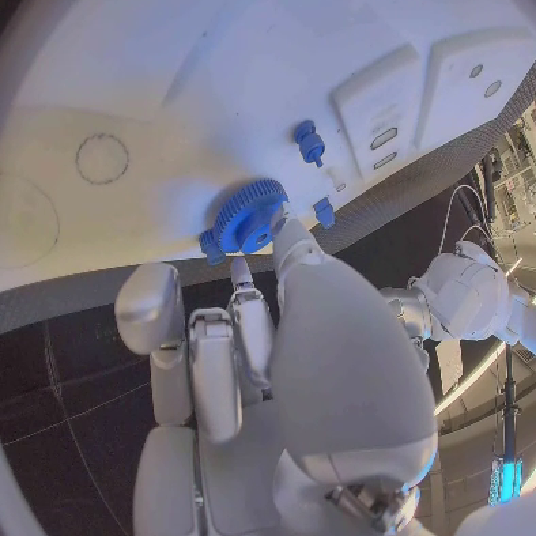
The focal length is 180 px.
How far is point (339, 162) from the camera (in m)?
0.138
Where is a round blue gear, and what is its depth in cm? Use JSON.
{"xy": [244, 222], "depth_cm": 12.2}
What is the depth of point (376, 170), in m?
0.160
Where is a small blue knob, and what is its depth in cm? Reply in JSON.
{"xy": [312, 146], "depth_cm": 8.8}
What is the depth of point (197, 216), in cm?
11.7
